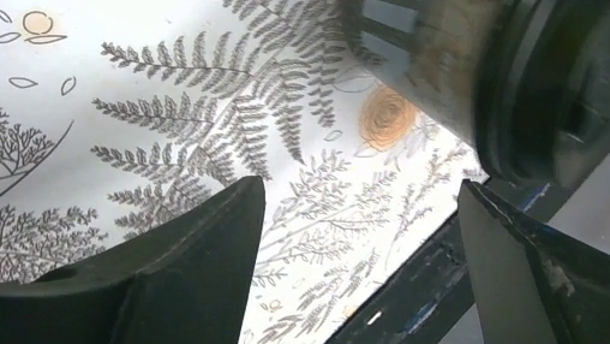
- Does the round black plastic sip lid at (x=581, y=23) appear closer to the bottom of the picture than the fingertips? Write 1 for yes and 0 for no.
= 0
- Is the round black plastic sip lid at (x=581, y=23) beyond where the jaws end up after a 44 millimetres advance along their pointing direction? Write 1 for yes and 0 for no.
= 0
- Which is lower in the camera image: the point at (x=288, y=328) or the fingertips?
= the point at (x=288, y=328)
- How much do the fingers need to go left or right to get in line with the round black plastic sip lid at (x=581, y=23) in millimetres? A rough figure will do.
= right by 57
